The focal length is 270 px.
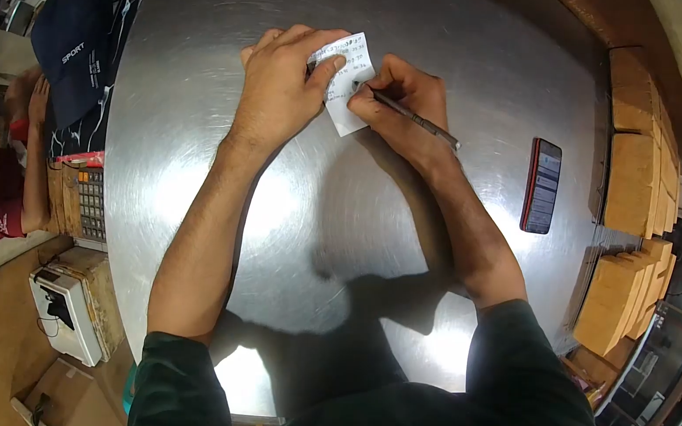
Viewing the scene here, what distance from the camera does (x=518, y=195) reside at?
0.367 m

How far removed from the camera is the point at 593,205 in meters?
0.411

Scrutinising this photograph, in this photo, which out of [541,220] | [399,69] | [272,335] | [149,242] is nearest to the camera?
[399,69]

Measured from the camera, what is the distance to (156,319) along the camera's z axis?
0.736 feet

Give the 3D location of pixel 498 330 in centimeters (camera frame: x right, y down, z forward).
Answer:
(19.9, 14.7, 27.4)

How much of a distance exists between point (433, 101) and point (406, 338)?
33.2cm

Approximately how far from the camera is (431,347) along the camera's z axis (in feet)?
1.272

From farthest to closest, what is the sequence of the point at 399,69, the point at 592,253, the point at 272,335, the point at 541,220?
the point at 592,253, the point at 541,220, the point at 272,335, the point at 399,69

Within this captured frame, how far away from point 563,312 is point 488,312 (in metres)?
0.377

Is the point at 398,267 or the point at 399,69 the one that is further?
the point at 398,267

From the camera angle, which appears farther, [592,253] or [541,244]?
[592,253]

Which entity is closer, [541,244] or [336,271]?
[336,271]

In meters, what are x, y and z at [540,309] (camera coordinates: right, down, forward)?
(0.433, 0.207, 0.440)

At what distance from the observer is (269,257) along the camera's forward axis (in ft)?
1.025

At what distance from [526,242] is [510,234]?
0.048 m

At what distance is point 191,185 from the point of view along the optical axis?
277 millimetres

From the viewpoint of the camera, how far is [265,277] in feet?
1.031

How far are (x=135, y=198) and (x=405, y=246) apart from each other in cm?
35.2

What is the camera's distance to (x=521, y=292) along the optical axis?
0.305 meters

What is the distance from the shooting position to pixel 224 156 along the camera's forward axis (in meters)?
0.230

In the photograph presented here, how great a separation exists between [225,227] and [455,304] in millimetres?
346

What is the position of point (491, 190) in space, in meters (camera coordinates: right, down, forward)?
(0.225, -0.035, 0.358)

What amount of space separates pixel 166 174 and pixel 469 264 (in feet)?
1.275
